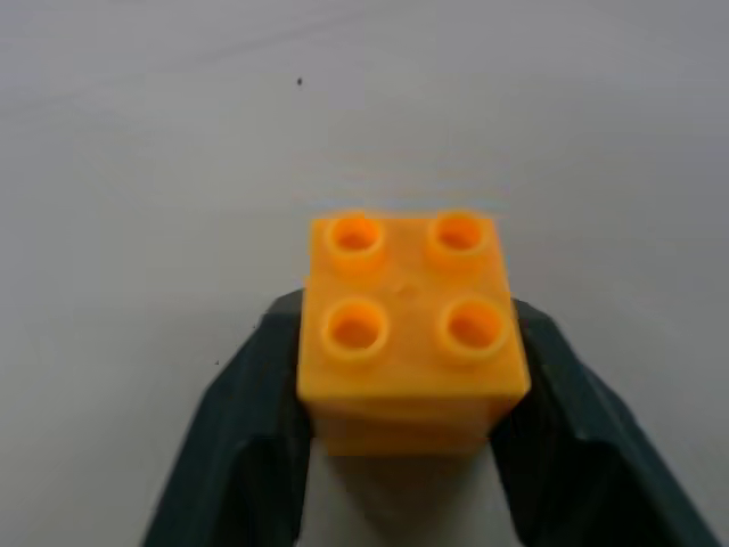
Query: Give me the depth of the orange block at x=408, y=331.
Result: 6.8 centimeters
Query: Please tell me the depth of the spot at x=460, y=432 as seen from the camera.
Result: 7.6 centimeters
Query: I need the actual distance from the orange block at x=408, y=331 to the spot at x=386, y=449, not the on-screen one.
Result: 2.8 centimeters
